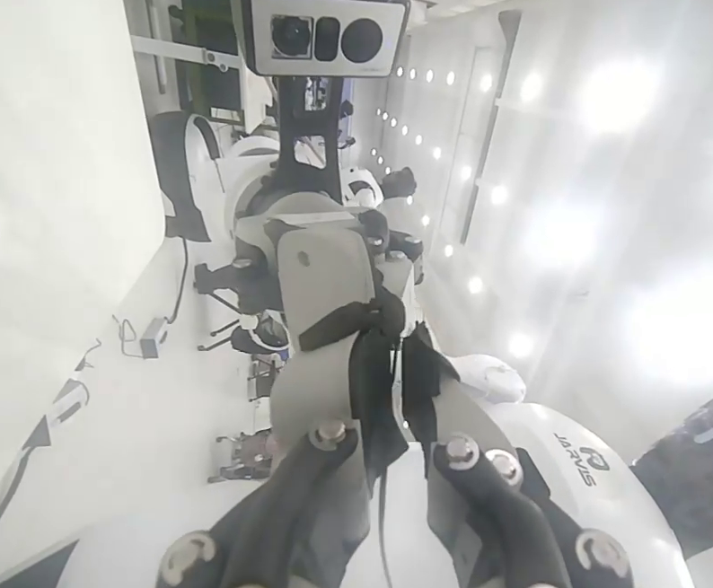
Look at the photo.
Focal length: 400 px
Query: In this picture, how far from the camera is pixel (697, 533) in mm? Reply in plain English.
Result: 406 millimetres from the camera.
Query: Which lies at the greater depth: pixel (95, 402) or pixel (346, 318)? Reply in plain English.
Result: The farther one is pixel (95, 402).
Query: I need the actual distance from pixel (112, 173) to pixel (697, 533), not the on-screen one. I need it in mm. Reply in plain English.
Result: I'd say 858 millimetres.
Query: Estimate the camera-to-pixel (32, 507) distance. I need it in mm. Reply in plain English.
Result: About 1490 millimetres from the camera.
